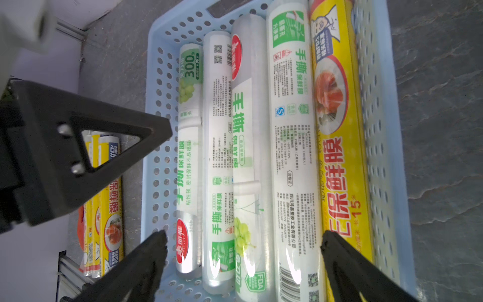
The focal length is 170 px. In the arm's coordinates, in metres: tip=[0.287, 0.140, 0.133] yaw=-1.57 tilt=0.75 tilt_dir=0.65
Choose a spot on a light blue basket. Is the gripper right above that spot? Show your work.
Light blue basket: pixel (182, 26)
Going straight down, the gripper lands at: (281, 213)
Gap right in the image ~ -0.127 m
Gap up in the image ~ 0.215 m
Image right, in the arm's axes = (cos(yaw), sin(yaw)) = (cos(-1.57), sin(-1.57)) = (0.001, -1.000)
Image up, in the arm's axes = (-sin(yaw), cos(yaw)) = (1.000, 0.001)
Move = gap right * image right + gap up * image up = -0.127 * (0.001, -1.000) + 0.215 * (1.000, 0.001) = (0.215, 0.127) m
Goal = tip + move = (0.287, 0.140) + (0.215, 0.127) = (0.502, 0.267) m
Length of the move = sqrt(0.215**2 + 0.127**2) = 0.250 m
Lined up (within 0.02 m)? 0.250 >= 0.02, so no
